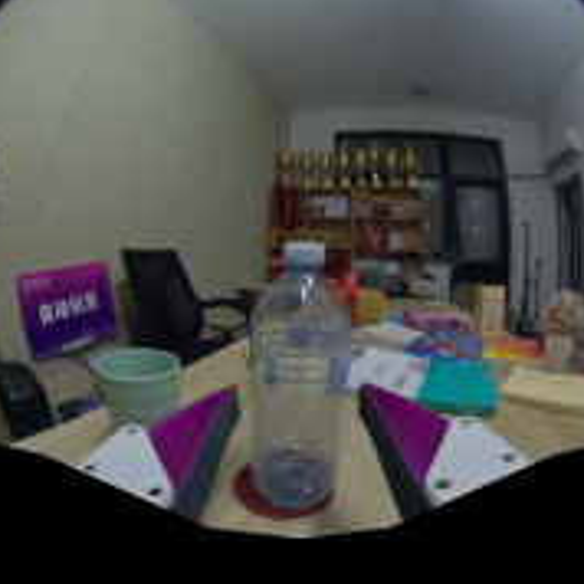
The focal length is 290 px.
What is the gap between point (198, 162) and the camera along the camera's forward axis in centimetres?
206.7

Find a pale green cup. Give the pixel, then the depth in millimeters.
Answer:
[139,385], 192 millimeters

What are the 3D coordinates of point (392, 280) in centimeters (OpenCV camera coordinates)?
(88.5, -9.6, 243.7)

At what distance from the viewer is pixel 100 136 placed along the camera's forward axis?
3.799 ft

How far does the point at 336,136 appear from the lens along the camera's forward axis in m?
3.42

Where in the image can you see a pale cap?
(303, 254)

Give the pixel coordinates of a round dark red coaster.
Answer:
(257, 497)

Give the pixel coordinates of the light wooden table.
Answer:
[63,454]

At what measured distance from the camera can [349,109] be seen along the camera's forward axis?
3.29 meters

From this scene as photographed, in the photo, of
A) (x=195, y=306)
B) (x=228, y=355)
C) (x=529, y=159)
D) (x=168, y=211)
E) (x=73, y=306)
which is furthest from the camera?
(x=529, y=159)

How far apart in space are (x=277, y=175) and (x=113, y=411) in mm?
3646

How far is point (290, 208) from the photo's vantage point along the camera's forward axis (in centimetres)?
342.5

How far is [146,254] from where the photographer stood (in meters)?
1.42

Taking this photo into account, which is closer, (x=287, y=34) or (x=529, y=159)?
(x=287, y=34)

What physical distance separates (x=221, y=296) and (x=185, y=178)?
3.722ft

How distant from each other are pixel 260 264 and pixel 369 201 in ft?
4.93

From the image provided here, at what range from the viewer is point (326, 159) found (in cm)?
331.2

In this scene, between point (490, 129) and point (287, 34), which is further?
point (490, 129)

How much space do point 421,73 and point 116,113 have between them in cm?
299.0

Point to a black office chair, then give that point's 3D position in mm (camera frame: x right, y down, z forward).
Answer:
(168, 300), at (-671, 50, 1466)

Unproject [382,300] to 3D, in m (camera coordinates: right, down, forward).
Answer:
(0.268, 0.026, 0.827)

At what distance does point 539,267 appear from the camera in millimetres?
2546
